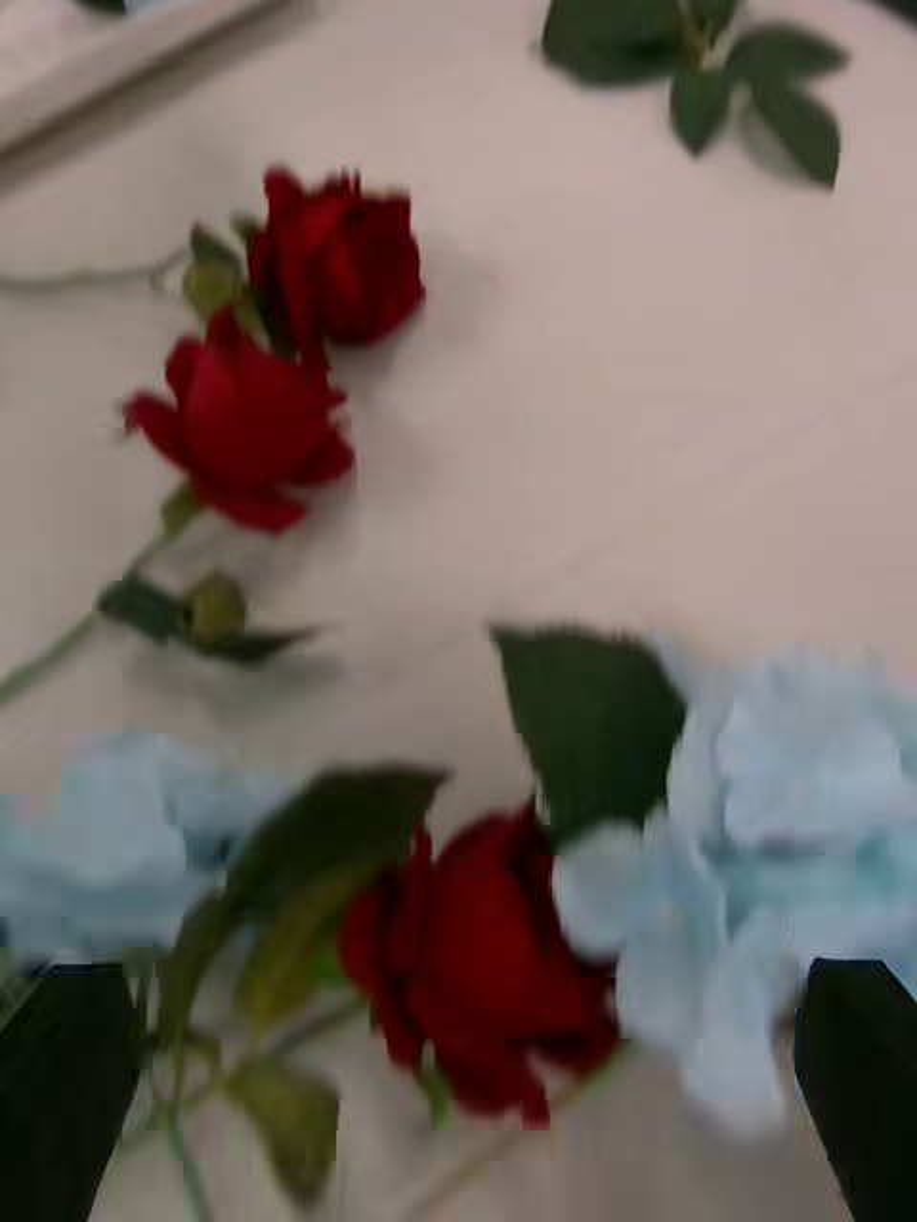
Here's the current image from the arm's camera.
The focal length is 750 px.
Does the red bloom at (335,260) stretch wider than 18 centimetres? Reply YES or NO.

NO

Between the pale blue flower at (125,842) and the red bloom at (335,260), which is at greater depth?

The red bloom

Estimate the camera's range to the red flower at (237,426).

29.2 centimetres

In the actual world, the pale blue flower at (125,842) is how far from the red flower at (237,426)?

17.2 centimetres

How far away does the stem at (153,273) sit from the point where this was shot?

42.7 centimetres

